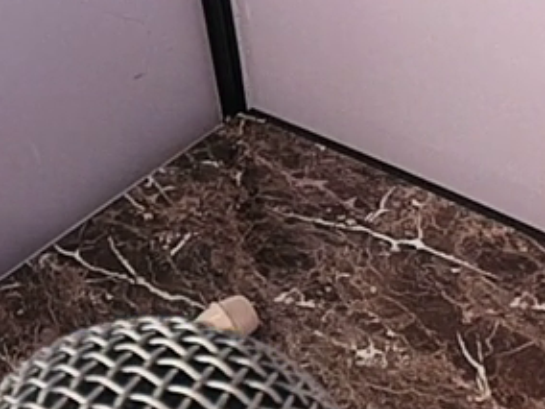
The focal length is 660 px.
### Distance of the spot at (154, 0) from the lens?
About 32.9 inches

### Distance of the spot at (33, 87) from the lens?
About 29.2 inches

### Distance of the spot at (267, 25) from the lens?
About 34.7 inches

### Distance of the spot at (45, 4) from the lens?
About 28.0 inches

### Distance of the spot at (190, 83) from the lens?
About 37.3 inches

### Distance of the spot at (522, 300) from the lens?
About 26.1 inches

### At what distance from the camera does the spot at (200, 45) appear?
About 36.8 inches

### Judging from the image, how far is the spot at (267, 25) from the spot at (45, 4)?
About 12.2 inches

